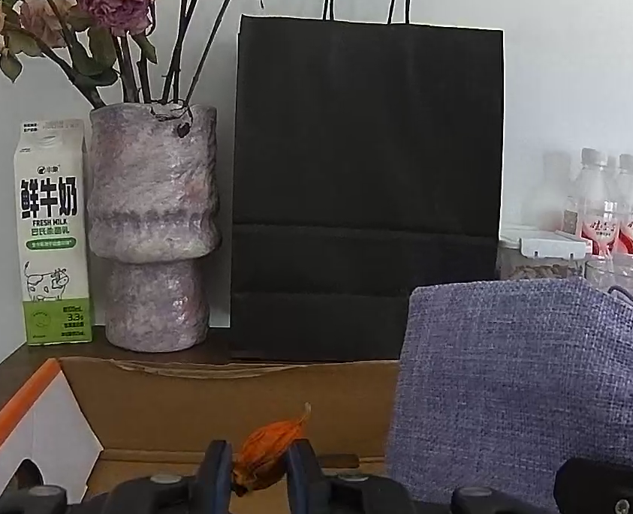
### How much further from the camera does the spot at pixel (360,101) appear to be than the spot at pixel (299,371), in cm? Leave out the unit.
18.1

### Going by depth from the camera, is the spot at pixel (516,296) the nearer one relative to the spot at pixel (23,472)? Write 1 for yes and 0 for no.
1

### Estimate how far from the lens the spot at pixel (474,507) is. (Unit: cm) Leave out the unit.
8.7

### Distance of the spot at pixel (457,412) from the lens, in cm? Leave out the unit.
20.9

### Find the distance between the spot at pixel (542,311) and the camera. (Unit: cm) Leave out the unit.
18.8

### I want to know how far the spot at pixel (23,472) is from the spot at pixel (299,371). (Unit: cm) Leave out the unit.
17.3

